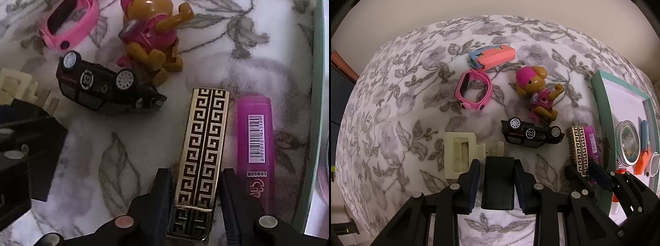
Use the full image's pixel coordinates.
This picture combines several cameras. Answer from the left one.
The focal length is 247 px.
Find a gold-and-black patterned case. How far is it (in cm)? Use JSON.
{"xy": [202, 149], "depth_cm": 12.5}
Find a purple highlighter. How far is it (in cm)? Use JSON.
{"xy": [255, 145], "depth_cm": 12.3}
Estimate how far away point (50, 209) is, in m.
0.127
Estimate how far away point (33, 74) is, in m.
0.177
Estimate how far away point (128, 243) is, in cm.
7.1
